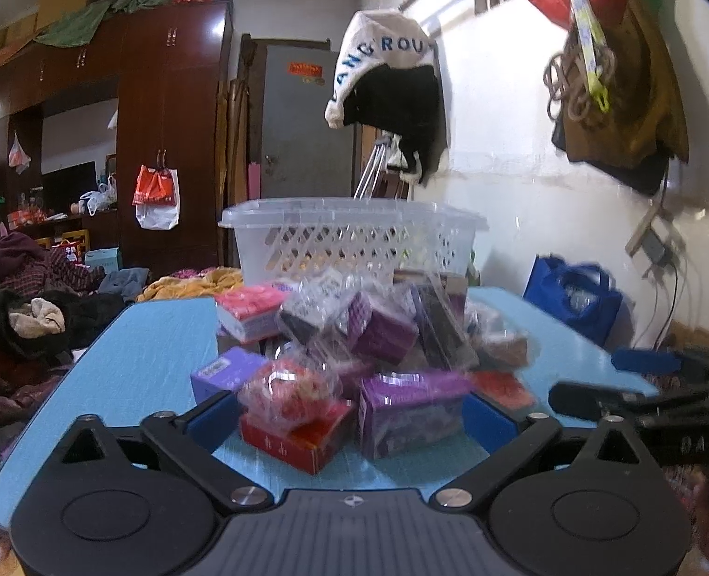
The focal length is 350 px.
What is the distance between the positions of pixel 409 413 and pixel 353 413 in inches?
1.44

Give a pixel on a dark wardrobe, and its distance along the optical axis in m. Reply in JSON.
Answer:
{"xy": [164, 124], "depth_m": 1.994}

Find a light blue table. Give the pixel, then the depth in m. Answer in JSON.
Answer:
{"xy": [137, 357], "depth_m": 0.298}

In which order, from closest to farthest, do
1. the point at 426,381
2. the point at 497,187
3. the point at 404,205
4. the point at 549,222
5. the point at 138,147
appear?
the point at 426,381 < the point at 404,205 < the point at 549,222 < the point at 497,187 < the point at 138,147

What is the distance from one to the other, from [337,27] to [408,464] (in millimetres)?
3331

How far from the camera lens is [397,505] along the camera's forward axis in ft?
0.18

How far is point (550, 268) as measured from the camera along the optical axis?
77.6 centimetres

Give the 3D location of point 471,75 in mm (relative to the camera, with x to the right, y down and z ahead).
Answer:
(449, -830, 1108)

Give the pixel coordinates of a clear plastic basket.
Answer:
(351, 240)

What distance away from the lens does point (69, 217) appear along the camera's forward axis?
1.96 m

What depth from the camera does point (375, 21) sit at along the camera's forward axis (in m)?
1.19

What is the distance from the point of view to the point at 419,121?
1.34m

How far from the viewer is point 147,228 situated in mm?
2128

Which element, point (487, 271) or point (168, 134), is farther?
point (168, 134)

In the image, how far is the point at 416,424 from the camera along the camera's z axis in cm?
19.0

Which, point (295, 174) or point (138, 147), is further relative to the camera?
point (295, 174)

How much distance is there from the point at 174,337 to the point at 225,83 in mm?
2599

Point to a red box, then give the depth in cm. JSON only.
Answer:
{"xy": [299, 436], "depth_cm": 17.7}

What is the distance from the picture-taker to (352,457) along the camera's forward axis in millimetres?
195

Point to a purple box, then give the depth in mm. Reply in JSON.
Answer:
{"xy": [406, 412], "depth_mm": 184}

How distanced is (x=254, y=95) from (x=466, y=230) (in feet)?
9.11

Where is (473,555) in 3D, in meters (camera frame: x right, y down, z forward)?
(0.020, 0.043, 0.042)
